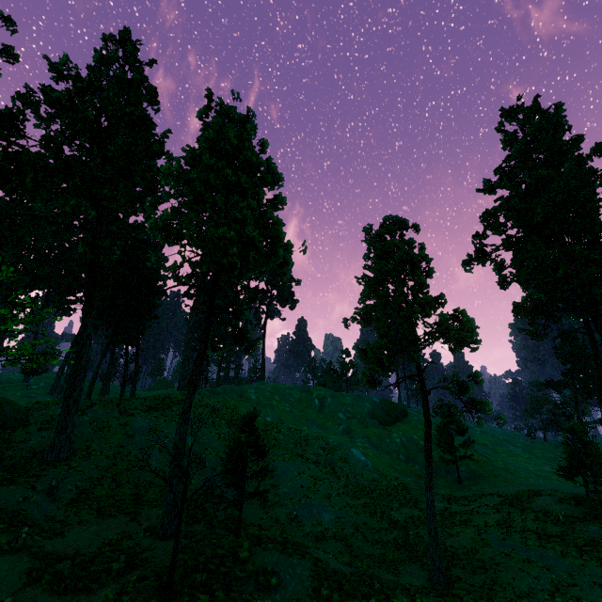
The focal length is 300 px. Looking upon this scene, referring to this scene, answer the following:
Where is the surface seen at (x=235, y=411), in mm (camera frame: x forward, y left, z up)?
(36250, 7873, -13311)

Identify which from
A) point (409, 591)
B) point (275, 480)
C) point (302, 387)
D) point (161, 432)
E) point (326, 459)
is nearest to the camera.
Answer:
point (409, 591)

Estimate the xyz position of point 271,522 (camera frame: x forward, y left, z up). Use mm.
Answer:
(20188, 1987, -14857)

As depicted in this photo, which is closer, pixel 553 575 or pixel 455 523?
pixel 553 575

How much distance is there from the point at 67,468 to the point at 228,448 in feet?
31.8

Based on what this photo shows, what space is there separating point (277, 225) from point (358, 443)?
33639 millimetres

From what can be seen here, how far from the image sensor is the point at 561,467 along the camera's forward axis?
856 inches

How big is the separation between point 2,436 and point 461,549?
32.8 m

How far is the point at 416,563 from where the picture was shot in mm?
19125

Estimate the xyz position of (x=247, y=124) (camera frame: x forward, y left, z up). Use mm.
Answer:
(17422, 3076, 10208)

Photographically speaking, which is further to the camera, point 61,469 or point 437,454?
point 437,454

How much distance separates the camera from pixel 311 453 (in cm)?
3203

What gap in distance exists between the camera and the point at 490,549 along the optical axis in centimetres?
1967

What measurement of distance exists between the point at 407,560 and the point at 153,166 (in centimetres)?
3381

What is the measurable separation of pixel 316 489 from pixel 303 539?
5432mm

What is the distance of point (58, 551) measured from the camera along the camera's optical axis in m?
11.5

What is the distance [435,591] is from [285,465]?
1378 cm

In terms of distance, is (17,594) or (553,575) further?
(553,575)

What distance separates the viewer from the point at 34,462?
17969 mm

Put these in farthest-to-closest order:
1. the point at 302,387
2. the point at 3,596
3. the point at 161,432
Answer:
the point at 302,387
the point at 161,432
the point at 3,596

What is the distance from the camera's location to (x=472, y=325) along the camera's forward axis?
19.8 m

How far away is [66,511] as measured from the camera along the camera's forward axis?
14594 millimetres

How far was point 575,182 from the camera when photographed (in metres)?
25.1
